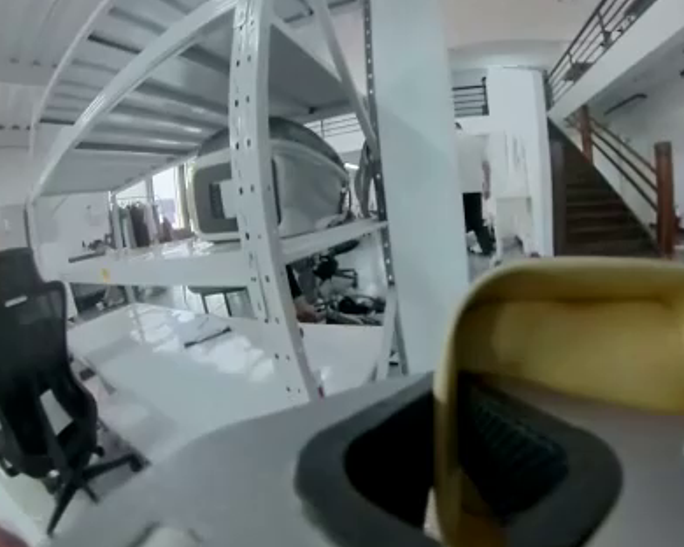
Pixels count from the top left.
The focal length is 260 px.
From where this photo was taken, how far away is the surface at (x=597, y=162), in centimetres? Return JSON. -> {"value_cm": 288.3}
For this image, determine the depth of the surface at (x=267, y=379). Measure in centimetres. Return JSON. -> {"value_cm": 80.1}
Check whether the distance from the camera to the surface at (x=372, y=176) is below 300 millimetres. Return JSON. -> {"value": false}
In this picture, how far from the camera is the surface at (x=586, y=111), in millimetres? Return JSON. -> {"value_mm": 2712}
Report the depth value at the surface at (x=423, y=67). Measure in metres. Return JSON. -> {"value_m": 0.577}
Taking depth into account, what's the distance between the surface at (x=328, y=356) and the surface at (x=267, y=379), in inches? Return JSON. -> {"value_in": 7.7}
